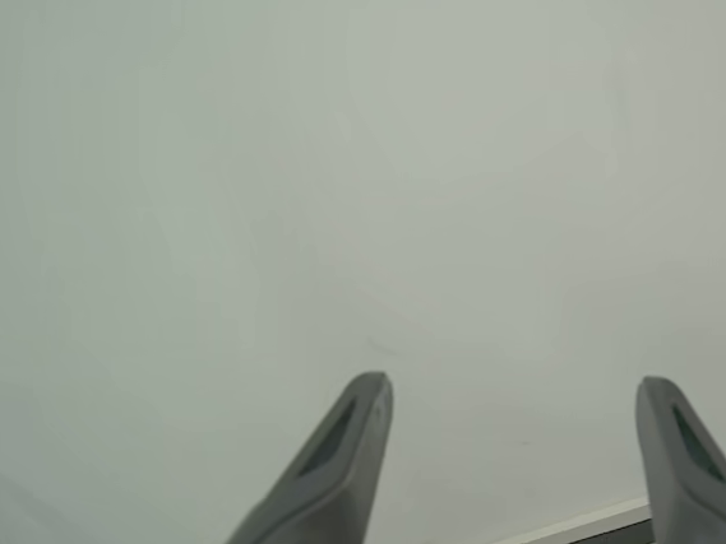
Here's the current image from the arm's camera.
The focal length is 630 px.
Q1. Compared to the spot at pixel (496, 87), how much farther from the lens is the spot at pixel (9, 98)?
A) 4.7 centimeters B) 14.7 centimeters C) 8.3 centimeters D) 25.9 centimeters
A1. B

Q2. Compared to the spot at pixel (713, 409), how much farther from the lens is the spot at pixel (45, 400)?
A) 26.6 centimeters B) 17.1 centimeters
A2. A

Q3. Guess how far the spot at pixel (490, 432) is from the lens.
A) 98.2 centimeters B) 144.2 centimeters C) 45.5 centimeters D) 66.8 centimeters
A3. D

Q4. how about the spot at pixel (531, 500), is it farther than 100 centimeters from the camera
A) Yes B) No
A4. B

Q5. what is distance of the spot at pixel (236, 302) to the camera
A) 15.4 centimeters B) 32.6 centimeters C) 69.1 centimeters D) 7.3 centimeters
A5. C

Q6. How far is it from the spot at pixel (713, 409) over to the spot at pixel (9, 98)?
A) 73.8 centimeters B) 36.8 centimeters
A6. A

